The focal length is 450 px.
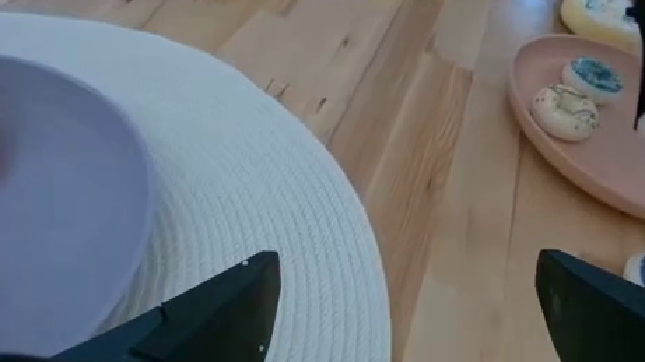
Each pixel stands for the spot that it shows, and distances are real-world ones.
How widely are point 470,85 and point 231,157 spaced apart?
195 millimetres

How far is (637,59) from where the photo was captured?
1.210 ft

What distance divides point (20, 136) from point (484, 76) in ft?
1.007

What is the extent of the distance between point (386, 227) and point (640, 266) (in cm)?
14.4

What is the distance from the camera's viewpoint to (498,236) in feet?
0.820

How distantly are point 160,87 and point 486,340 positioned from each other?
0.228 metres

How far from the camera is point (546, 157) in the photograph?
285 millimetres

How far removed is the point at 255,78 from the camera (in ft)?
0.996

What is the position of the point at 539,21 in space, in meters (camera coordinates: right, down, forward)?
(0.217, -0.160, 0.436)

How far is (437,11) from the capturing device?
40.8 cm

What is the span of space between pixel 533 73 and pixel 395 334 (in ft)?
0.818

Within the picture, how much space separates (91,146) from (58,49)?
0.090 m

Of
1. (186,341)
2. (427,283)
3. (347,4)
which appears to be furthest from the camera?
(347,4)

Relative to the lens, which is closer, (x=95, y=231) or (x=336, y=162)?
(x=95, y=231)

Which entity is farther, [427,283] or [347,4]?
[347,4]

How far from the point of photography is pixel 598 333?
76 mm

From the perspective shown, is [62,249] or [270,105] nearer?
[62,249]

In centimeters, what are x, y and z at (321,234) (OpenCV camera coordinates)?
(0.0, 2.7, 22.9)

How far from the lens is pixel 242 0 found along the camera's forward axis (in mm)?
361

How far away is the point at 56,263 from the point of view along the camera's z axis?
196mm

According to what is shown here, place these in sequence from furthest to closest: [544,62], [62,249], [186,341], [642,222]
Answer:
[544,62]
[642,222]
[62,249]
[186,341]

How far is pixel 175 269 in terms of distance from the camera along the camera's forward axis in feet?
0.673

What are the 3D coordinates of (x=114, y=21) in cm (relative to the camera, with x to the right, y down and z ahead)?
(-13.6, -10.5, 31.6)
